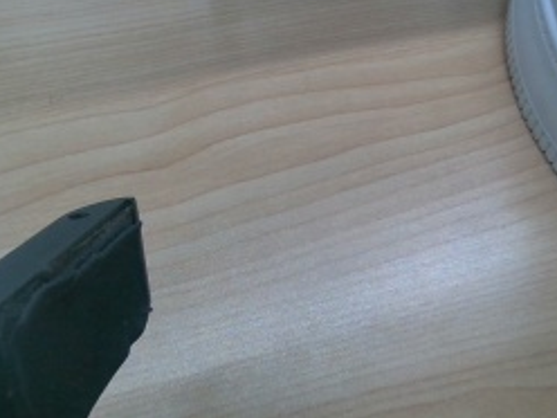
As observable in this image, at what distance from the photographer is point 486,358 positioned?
0.132 meters

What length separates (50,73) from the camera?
0.631 feet

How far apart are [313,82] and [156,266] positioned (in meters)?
0.091

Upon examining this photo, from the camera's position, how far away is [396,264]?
14.8 cm

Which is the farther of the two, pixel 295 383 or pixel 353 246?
pixel 353 246

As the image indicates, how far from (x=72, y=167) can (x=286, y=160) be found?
0.069m

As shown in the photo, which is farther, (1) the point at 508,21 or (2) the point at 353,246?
(1) the point at 508,21

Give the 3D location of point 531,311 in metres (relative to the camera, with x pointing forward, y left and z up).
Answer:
(0.138, -0.077, -0.031)

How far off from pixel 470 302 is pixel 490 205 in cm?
3.7

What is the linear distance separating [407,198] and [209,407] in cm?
8.8

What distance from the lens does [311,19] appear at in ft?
0.683

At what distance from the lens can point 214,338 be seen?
138mm

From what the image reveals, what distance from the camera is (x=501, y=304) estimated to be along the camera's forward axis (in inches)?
5.51

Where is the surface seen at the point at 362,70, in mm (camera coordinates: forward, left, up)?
(192, -34, 55)

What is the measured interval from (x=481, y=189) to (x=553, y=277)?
1.48 inches

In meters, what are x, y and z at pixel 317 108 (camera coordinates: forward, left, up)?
(0.182, -0.015, 0.037)

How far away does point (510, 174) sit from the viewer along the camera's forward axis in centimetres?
16.5

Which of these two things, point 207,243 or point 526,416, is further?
point 207,243

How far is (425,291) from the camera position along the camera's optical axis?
14.3cm

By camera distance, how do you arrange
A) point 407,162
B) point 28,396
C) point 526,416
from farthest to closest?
point 407,162 > point 526,416 > point 28,396

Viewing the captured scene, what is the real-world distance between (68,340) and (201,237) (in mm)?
82

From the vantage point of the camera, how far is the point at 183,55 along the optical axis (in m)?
0.197

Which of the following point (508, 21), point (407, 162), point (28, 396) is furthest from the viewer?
point (508, 21)
